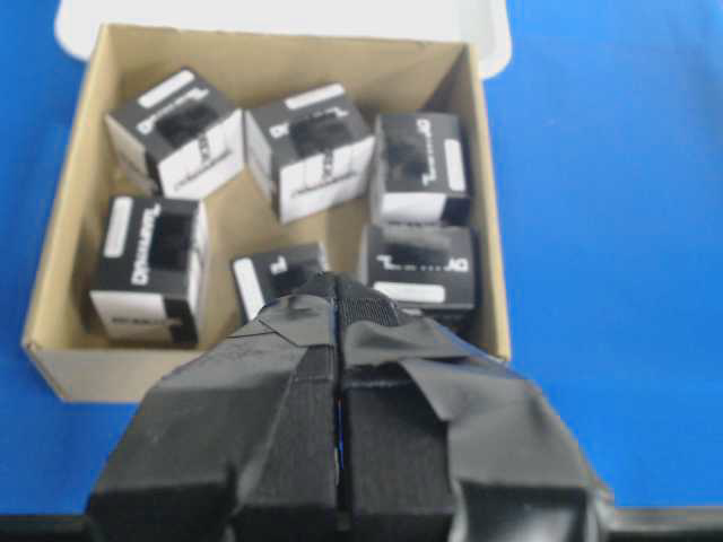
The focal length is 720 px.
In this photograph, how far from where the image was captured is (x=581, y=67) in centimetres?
53.2

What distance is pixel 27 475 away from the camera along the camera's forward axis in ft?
1.17

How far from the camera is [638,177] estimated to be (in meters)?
0.48

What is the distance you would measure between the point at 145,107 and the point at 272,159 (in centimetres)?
8.0

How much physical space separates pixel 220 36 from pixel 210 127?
0.199 ft

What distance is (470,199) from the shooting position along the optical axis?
0.40m

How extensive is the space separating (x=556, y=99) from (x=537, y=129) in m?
0.03

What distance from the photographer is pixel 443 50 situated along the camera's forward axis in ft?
1.44

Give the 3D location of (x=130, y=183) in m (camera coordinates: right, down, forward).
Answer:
(-0.134, -0.051, 0.442)

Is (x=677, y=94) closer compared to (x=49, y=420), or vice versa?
(x=49, y=420)

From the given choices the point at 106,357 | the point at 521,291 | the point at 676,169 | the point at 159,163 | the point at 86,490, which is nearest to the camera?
the point at 106,357

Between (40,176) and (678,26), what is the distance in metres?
0.48

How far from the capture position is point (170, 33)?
0.42 m

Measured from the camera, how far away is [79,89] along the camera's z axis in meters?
0.48

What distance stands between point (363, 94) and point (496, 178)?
10.3 cm

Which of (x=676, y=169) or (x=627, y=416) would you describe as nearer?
(x=627, y=416)

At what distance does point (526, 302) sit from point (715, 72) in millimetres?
264

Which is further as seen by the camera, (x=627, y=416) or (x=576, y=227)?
(x=576, y=227)

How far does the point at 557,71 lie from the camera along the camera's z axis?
0.53 m

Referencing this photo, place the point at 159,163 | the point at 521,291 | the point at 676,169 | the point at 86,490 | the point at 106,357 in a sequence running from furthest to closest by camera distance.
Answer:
the point at 676,169, the point at 521,291, the point at 159,163, the point at 86,490, the point at 106,357

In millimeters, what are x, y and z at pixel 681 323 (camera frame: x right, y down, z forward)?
(198, 34, 426)

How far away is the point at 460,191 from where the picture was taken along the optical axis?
1.295ft

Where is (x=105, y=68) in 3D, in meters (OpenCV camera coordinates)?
(-0.140, -0.115, 0.415)
